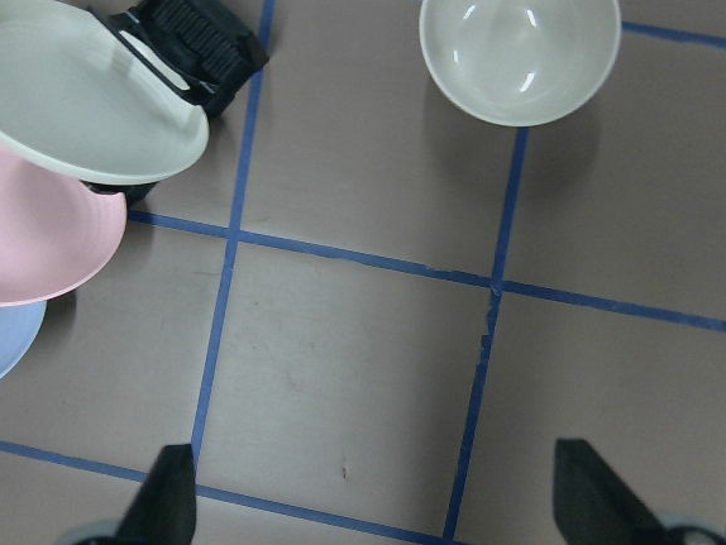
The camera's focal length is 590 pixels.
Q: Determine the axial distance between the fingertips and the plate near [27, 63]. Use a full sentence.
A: The approach-axis offset between the TCP and the plate near [27, 63] is 30.8 cm.
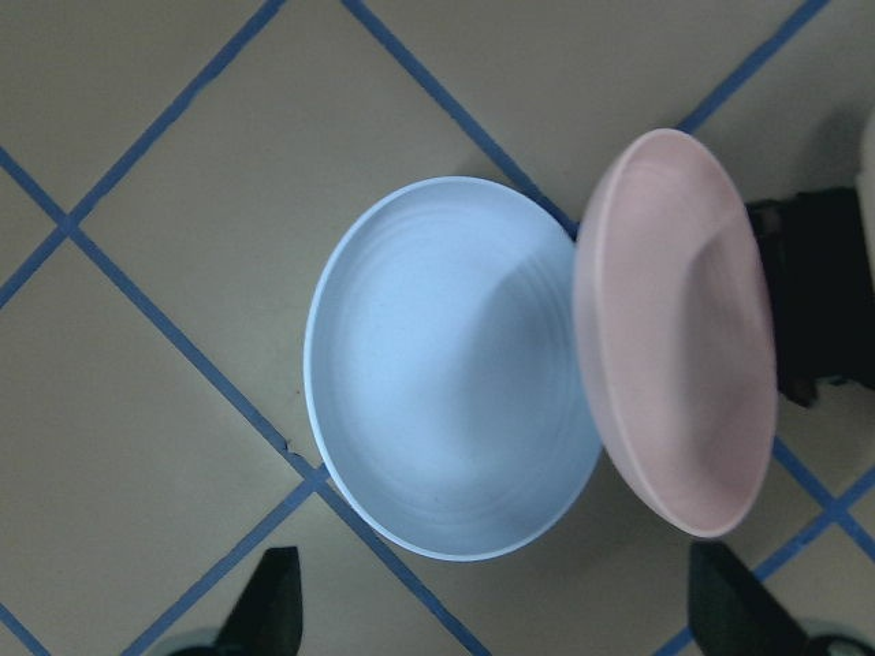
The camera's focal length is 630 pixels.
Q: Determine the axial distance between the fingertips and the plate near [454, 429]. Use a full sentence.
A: The approach-axis offset between the TCP and the plate near [454, 429] is 21.2 cm.
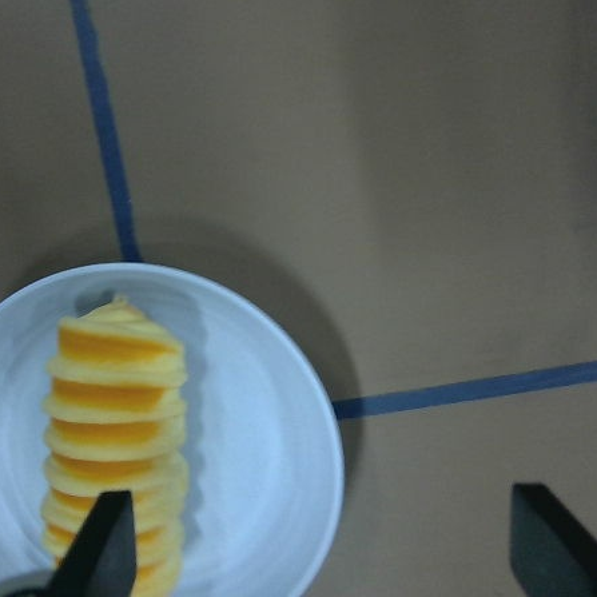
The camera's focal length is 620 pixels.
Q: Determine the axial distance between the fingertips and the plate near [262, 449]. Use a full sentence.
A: The approach-axis offset between the TCP and the plate is 14.9 cm.
